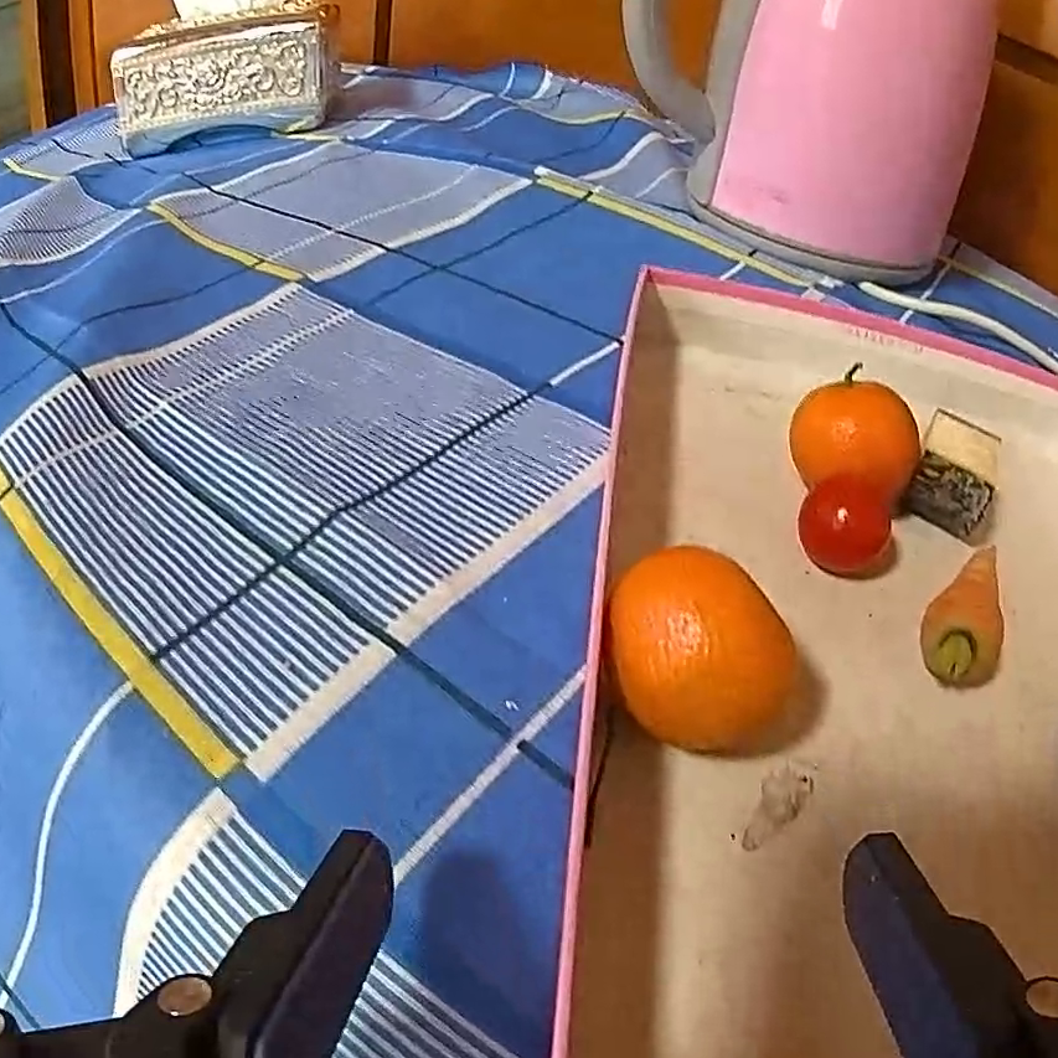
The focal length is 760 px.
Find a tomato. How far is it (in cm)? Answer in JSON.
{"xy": [845, 514], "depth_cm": 18.9}
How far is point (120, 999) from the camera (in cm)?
12.6
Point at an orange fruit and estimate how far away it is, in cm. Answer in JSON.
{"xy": [700, 653], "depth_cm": 13.8}
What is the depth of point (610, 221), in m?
0.340
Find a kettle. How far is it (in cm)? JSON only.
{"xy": [831, 122], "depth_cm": 28.0}
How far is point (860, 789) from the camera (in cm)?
16.2
